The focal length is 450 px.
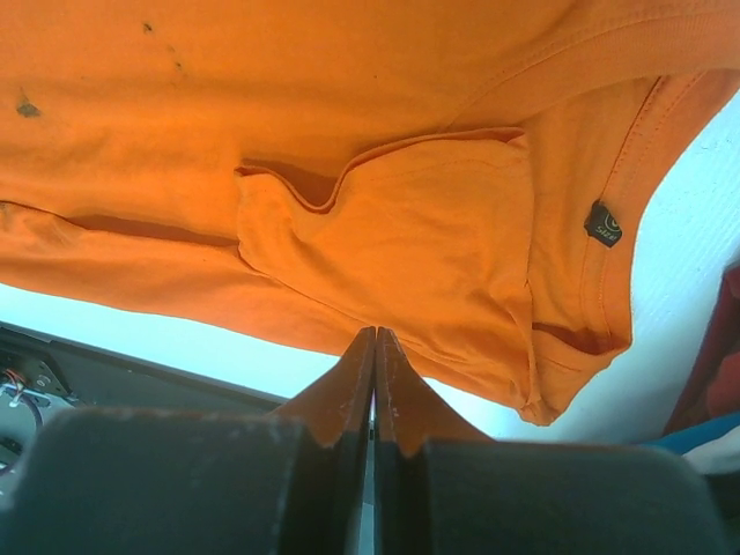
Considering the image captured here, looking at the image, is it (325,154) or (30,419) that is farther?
(30,419)

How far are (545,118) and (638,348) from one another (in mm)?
152

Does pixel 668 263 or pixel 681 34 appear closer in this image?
pixel 681 34

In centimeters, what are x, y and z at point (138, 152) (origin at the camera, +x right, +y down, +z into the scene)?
(-13.1, -6.5, 24.0)

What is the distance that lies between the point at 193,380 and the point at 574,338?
31.5cm

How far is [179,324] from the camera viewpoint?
0.348m

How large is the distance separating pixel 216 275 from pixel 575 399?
24.8 cm

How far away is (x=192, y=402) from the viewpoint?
0.409 meters

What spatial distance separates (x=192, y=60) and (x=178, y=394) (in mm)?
306

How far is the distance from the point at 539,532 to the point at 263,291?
26.9 centimetres

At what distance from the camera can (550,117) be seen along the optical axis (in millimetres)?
189

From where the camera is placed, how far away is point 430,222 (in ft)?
0.736

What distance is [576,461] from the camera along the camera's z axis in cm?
3.2

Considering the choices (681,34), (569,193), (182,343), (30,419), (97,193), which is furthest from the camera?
(30,419)

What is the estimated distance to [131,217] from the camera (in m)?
0.270

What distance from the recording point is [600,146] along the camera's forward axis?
193mm

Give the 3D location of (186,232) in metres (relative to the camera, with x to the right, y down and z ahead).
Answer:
(-0.118, -0.024, 0.272)

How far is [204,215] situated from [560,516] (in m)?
0.262

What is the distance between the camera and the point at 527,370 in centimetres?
26.2

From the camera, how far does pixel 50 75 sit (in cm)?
22.2

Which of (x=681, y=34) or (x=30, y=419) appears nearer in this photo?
(x=681, y=34)

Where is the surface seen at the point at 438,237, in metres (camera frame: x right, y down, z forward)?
(0.029, -0.018, 0.229)

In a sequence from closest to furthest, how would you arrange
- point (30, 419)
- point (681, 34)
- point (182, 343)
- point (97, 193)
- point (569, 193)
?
point (681, 34) → point (569, 193) → point (97, 193) → point (182, 343) → point (30, 419)
